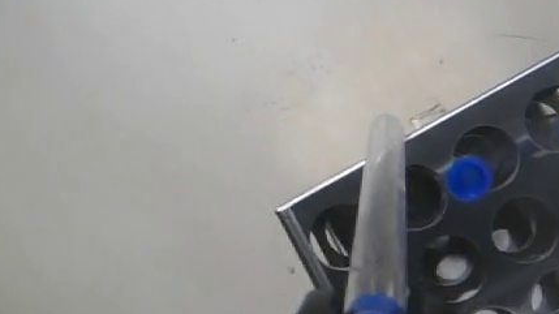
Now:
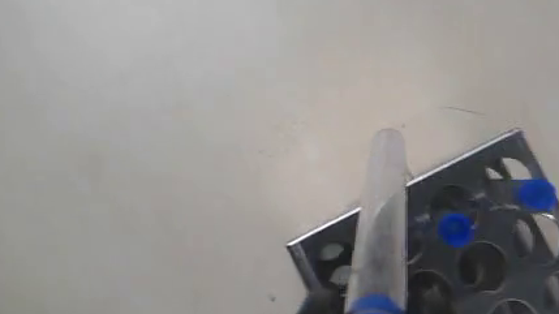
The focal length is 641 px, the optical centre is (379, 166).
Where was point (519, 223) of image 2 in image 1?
out of view
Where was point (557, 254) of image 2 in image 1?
out of view
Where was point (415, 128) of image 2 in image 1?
[453, 60]
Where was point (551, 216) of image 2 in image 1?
out of view
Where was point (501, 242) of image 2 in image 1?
[548, 196]
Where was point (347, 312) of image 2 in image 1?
on the gripper
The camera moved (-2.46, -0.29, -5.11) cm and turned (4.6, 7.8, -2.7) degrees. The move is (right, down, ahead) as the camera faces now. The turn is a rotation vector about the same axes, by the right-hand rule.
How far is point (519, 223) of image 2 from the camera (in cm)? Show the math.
In image 1: out of view, so can't triangulate
Estimated depth ≈ 27.0 cm
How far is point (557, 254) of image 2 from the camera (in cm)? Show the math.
In image 1: out of view, so can't triangulate
Estimated depth ≈ 26.6 cm
